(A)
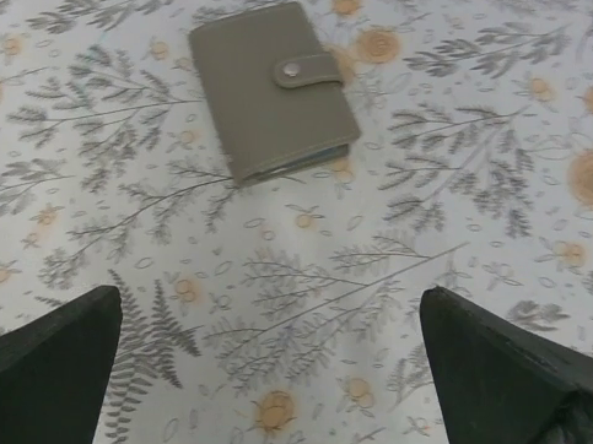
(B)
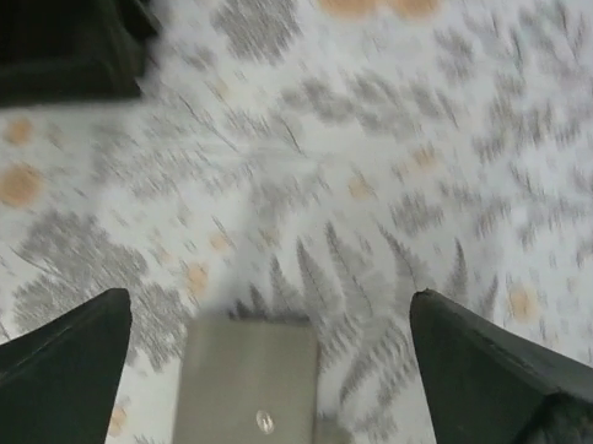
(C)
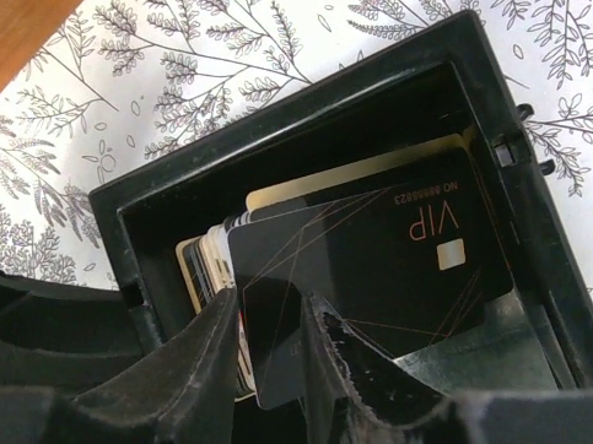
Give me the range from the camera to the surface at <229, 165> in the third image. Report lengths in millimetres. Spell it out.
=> One hundred forty-eight millimetres.
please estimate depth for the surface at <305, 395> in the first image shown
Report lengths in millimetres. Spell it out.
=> Two hundred seventy-eight millimetres.
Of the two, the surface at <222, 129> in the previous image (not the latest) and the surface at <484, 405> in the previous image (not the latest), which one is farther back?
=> The surface at <222, 129> in the previous image (not the latest).
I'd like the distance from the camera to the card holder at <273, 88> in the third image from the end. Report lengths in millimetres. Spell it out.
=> Three hundred seventeen millimetres.
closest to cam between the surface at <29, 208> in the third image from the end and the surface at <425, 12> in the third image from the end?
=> The surface at <29, 208> in the third image from the end.
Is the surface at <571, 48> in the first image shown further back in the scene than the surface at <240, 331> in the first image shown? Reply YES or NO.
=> YES.
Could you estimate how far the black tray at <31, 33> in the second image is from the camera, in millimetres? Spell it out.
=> Three hundred sixty-five millimetres.
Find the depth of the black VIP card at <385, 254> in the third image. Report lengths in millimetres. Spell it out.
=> One hundred fifty-three millimetres.
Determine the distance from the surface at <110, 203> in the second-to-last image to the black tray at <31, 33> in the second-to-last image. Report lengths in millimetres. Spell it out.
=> One hundred forty-one millimetres.
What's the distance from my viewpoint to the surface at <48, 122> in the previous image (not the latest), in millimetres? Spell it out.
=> Three hundred fifty-two millimetres.
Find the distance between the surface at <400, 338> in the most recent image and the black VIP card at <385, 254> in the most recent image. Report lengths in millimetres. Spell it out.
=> Twenty-five millimetres.
